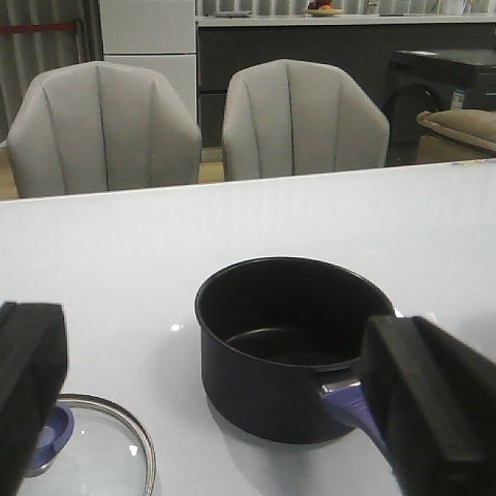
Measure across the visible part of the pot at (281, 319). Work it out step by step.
True span ≈ 17.2 cm
Edge pixels: (284, 442), (298, 259)
Span in pixels = √((298 - 284)² + (442 - 259)²) = 184 px
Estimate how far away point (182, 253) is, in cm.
71.3
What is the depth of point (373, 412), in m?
0.10
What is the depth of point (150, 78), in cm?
136.4
